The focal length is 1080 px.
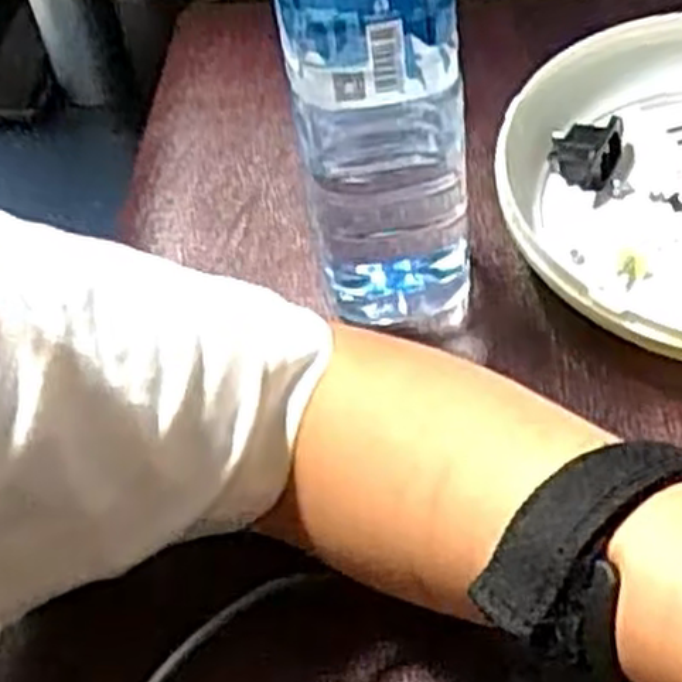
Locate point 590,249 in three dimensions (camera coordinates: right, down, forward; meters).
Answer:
(0.109, -0.040, 0.461)

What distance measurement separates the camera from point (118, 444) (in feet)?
0.956

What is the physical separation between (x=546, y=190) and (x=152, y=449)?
261 millimetres

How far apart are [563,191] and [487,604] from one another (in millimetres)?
280

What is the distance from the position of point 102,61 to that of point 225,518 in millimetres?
447

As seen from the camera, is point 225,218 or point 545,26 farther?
point 545,26

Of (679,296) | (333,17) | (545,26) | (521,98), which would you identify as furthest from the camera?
(545,26)

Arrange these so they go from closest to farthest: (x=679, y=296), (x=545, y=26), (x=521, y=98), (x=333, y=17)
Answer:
(x=333, y=17) < (x=679, y=296) < (x=521, y=98) < (x=545, y=26)

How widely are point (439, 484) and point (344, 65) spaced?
0.149 meters

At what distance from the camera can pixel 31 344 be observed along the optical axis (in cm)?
27.5

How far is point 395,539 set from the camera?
0.958 ft

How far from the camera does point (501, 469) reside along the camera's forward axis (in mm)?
279

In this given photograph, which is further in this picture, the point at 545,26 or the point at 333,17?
the point at 545,26

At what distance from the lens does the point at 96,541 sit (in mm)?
316

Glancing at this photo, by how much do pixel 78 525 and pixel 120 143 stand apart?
1.607 feet

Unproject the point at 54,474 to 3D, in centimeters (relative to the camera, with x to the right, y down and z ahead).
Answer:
(-7.4, 3.5, 28.7)

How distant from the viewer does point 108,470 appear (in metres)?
0.294

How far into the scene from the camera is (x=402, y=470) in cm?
28.8

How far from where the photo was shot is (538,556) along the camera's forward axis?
0.245 metres

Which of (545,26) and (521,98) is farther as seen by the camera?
(545,26)

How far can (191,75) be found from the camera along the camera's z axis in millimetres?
591

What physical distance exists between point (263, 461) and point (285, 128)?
26.7 centimetres

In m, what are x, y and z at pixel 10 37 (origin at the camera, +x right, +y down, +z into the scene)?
(-0.203, -0.189, 0.690)
